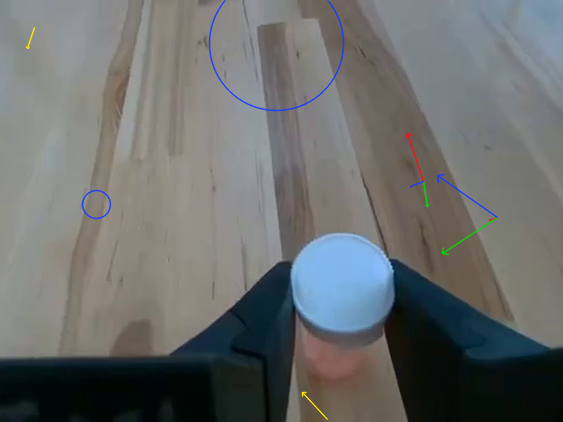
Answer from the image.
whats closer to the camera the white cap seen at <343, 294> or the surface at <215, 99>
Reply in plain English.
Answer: The white cap seen at <343, 294>, by the look of it.
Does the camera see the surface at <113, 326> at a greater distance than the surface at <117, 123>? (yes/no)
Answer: No
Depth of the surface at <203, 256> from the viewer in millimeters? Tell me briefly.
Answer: Somewhere near 174 mm.
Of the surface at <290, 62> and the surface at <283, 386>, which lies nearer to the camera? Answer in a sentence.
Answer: I'd say the surface at <283, 386>.
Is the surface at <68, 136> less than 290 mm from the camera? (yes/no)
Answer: Yes
